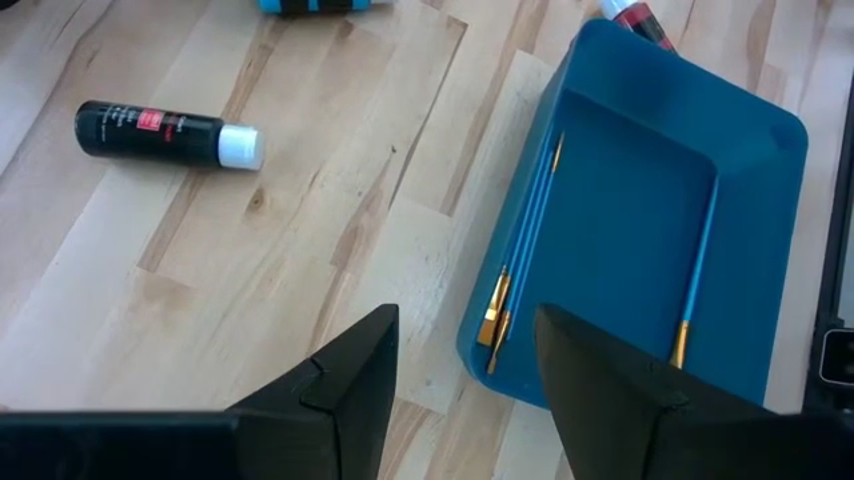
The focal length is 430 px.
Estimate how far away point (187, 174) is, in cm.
28.4
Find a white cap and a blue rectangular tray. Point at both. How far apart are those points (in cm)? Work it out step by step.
White cap: at (240, 147), depth ≈ 26.6 cm
Blue rectangular tray: at (641, 199), depth ≈ 34.6 cm
Gap in the image plane ≈ 28.7 cm
Depth gap = 34.6 − 26.6 = 8.0 cm
Straight-line distance = √(gap in the image plane² + depth gap²) = √(28.7² + 8.0²) = 29.8 cm
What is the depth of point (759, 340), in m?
0.275
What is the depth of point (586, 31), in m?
0.296
